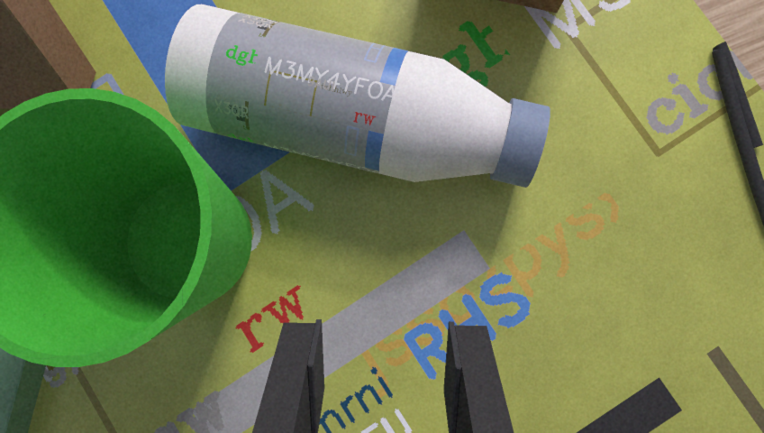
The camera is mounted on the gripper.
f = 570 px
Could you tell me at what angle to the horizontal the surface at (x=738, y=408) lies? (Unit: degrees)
0°
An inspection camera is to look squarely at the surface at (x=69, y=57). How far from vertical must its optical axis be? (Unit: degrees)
90°
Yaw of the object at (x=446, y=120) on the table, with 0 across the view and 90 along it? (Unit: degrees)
14°
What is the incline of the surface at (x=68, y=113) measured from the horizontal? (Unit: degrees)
82°
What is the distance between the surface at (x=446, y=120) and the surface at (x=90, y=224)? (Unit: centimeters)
13 cm
